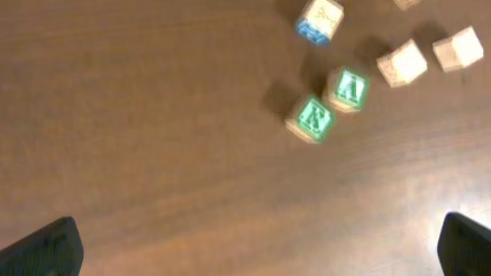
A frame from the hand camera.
How far must the end effector move forward until its tips are level with the block at pixel (323, 14), in centimeters? 27.2 centimetres
Looking at this frame, should the TCP go left to align with the block at pixel (323, 14)? No
